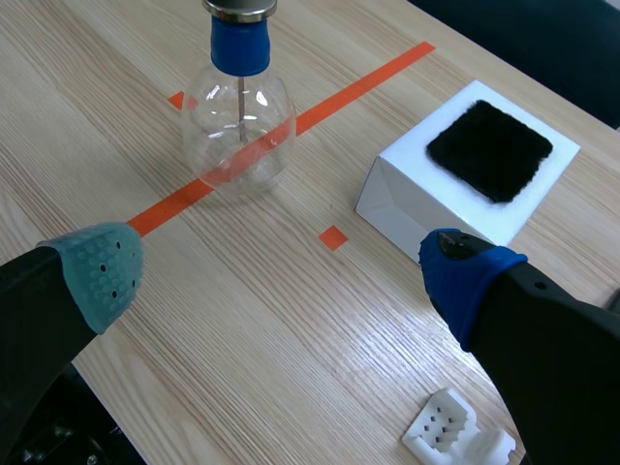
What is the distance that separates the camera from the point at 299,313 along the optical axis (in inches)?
11.64

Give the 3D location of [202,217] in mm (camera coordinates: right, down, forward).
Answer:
(-97, -11, 326)

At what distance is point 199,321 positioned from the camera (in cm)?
28.1

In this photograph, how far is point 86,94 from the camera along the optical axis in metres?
0.376

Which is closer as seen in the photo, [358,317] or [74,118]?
[358,317]

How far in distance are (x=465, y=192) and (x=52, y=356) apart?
264 mm

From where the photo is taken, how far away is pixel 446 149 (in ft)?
0.974

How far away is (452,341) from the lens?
303mm

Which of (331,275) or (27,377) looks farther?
(331,275)

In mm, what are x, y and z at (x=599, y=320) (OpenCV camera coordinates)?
(48, 15, 63)

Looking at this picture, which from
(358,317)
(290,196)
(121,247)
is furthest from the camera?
(290,196)

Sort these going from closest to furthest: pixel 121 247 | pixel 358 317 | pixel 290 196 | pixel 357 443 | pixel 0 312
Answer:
pixel 0 312 < pixel 121 247 < pixel 357 443 < pixel 358 317 < pixel 290 196

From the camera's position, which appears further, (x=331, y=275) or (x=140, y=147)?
(x=140, y=147)

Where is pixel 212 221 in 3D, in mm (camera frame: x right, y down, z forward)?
(-89, -8, 325)

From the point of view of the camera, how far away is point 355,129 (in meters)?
0.409

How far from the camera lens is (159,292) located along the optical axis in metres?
0.287

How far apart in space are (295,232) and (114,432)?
0.633 ft

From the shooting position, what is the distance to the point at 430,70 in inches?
19.04

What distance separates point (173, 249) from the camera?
0.307 m

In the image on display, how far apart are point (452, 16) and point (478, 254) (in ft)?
2.015

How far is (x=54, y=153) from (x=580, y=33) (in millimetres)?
639

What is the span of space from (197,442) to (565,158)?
1.156 ft

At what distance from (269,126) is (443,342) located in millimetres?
218
